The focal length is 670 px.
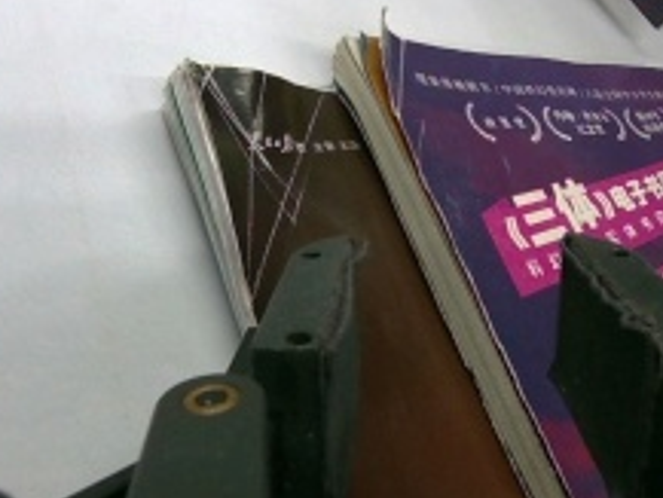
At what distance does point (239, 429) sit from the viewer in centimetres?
6.5

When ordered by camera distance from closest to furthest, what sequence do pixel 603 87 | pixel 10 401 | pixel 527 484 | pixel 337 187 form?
pixel 10 401
pixel 527 484
pixel 337 187
pixel 603 87

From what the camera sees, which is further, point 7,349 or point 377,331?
point 377,331

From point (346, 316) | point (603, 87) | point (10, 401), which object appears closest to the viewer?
point (346, 316)

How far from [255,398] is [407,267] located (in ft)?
0.312

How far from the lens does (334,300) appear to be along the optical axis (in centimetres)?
8.3

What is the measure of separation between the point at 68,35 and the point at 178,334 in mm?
82

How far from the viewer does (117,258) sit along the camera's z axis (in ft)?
0.459

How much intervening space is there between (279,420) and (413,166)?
10.1cm

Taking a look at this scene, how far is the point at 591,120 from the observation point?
0.699ft

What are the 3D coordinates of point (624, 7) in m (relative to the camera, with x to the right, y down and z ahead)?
(0.144, -0.119, 0.310)

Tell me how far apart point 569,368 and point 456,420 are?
0.053 metres

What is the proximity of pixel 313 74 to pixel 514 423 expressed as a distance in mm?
112

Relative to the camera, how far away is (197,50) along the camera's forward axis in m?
0.180

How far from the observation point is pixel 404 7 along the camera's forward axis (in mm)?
231

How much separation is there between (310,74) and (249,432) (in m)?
0.144

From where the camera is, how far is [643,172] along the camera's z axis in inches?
8.25

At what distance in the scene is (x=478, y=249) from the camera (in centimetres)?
15.7

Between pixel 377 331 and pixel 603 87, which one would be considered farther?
pixel 603 87

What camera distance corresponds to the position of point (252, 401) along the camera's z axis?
6.9 centimetres

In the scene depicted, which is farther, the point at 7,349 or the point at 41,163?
the point at 41,163

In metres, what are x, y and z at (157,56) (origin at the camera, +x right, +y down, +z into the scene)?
(-0.044, -0.049, 0.173)

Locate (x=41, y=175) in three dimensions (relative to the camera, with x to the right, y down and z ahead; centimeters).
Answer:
(-5.9, -1.5, 14.3)
